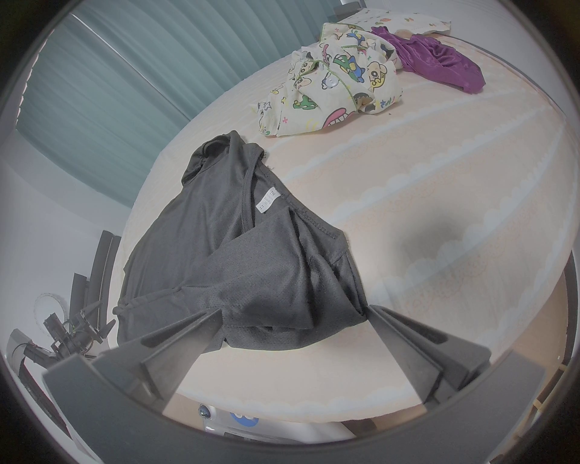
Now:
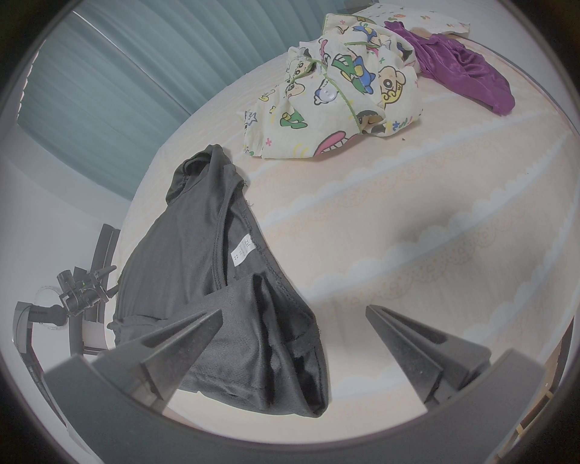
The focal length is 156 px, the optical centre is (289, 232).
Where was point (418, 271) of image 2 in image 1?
[414, 191]
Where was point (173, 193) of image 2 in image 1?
[190, 174]
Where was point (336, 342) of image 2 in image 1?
[361, 253]
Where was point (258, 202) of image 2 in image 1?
[277, 166]
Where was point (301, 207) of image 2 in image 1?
[316, 163]
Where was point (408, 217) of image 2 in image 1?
[400, 159]
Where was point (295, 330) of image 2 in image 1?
[325, 244]
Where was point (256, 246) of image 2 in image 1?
[280, 194]
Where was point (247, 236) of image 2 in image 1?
[272, 188]
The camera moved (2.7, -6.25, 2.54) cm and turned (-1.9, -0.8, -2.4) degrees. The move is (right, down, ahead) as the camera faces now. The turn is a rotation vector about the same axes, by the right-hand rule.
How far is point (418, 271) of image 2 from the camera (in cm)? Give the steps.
Match in image 1: (414, 191)
Lens distortion: too large to triangulate
Depth ≈ 8.7 cm
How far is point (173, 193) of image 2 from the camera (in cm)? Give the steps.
Match in image 1: (190, 174)
Lens distortion: too large to triangulate
Depth ≈ 26.5 cm
